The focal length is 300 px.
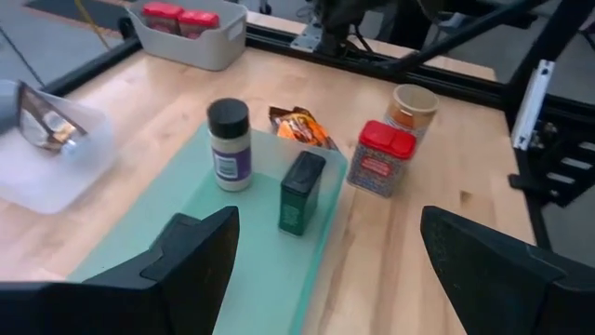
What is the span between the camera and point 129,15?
55.9 cm

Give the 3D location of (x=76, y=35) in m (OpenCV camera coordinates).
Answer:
(-1.727, -1.039, 2.304)

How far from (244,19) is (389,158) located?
428 millimetres

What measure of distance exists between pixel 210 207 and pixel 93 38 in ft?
8.733

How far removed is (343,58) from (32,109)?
1.710 ft

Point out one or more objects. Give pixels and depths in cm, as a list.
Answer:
- black cap [229,118]: 31.0 cm
- square jar [380,159]: 36.4 cm
- tan round jar [412,108]: 35.4 cm
- packet [301,126]: 46.1 cm
- dark green tin block [301,190]: 29.4 cm

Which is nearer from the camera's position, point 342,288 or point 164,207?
point 342,288

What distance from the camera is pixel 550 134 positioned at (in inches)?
22.46

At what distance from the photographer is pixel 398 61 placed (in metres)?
0.591

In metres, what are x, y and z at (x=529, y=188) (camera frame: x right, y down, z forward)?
(0.332, 0.026, 0.431)

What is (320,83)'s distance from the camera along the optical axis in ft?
1.911

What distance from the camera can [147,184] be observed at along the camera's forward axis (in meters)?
0.384

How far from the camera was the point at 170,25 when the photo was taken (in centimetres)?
55.0

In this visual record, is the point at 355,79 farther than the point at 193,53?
Yes

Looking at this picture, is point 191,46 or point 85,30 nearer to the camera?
point 191,46

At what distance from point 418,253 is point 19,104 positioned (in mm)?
543

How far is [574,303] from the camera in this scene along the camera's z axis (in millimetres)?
52

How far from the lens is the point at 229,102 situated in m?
0.326
